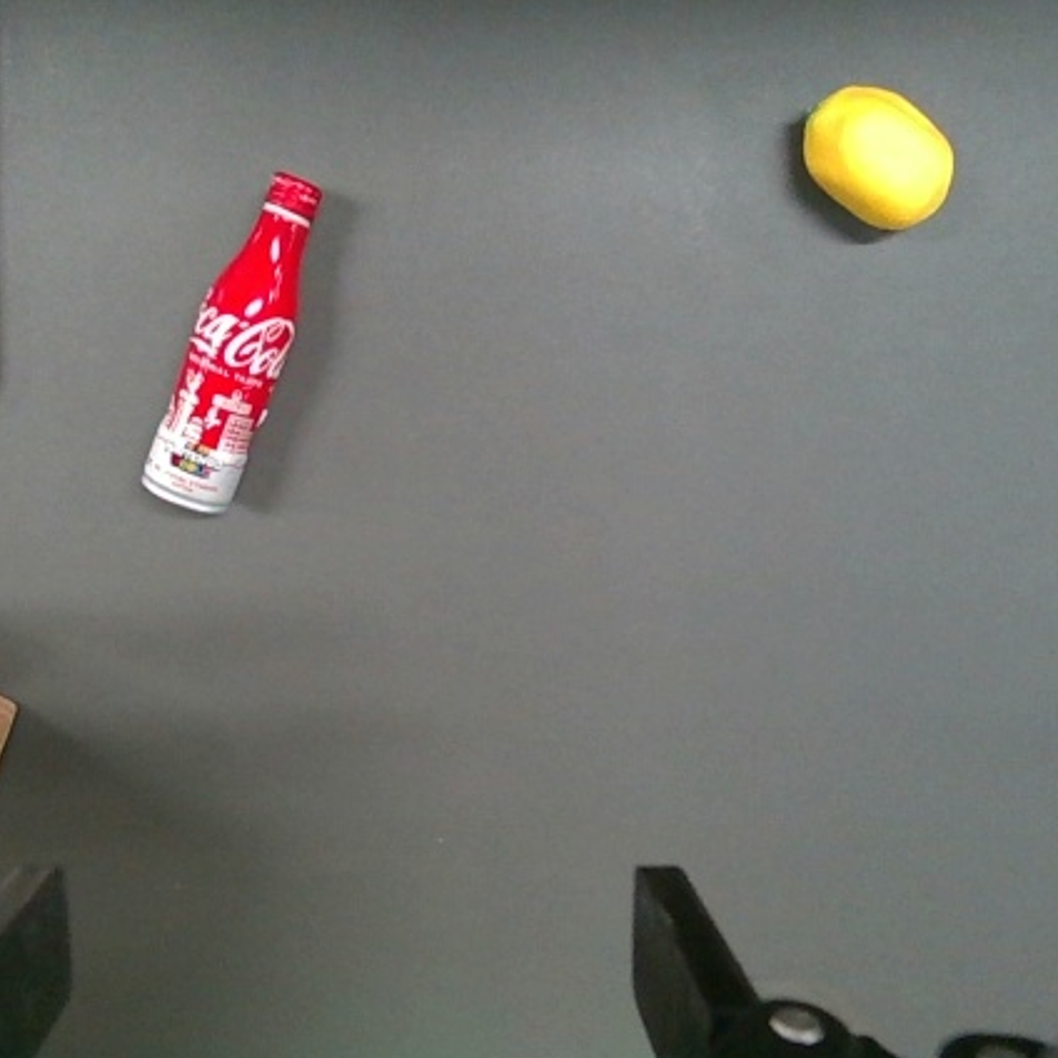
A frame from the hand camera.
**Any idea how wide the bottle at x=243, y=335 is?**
The bottle at x=243, y=335: about 50 mm.

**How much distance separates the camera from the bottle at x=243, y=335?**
Depth: 511 mm.

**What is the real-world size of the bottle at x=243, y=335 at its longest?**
Looks like 186 mm.

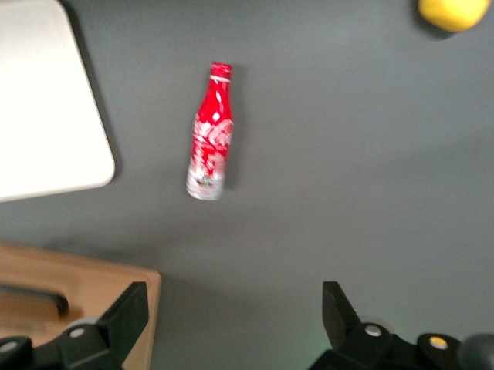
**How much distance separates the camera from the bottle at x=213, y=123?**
Depth: 391 mm.

